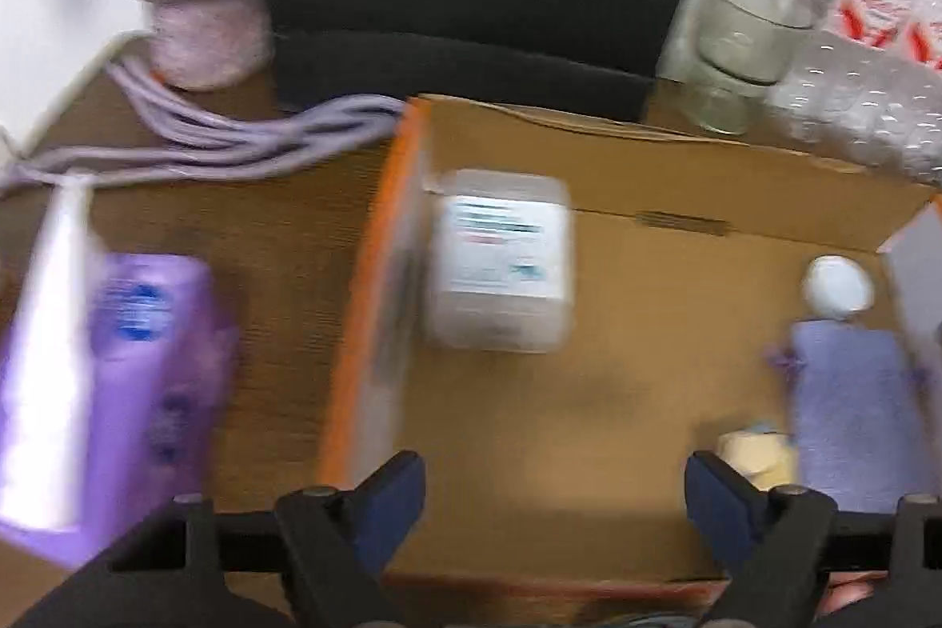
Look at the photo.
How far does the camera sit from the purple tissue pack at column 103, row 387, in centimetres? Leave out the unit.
17
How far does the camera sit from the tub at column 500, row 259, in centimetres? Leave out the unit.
28
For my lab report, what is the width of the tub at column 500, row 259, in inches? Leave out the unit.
3
